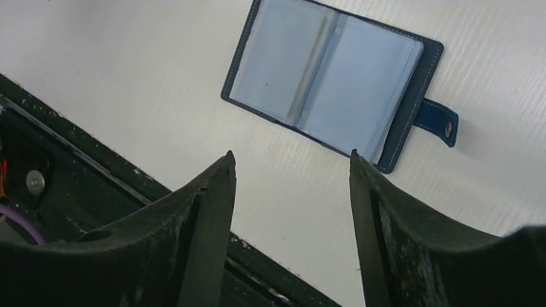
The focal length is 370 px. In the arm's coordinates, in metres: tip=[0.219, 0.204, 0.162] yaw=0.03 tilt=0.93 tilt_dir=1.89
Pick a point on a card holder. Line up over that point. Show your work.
Card holder: at (339, 76)
Spot straight below the gripper: (365, 143)
Gap right in the image: about -0.019 m
Gap up in the image: about 0.051 m
Image right, in the arm's axes = (cos(yaw), sin(yaw)) = (cos(0.03), sin(0.03)) = (1.000, 0.030)
Image up, in the arm's axes = (-sin(yaw), cos(yaw)) = (-0.030, 1.000)
Move = gap right * image right + gap up * image up = -0.019 * (1.000, 0.030) + 0.051 * (-0.030, 1.000) = (-0.021, 0.050) m
New position = tip + move = (0.219, 0.204) + (-0.021, 0.050) = (0.198, 0.254) m
Distance to move = sqrt((-0.021)^2 + 0.050^2) = 0.054 m
Lined up to begin with (within 0.02 m)? 0.054 >= 0.02, so no
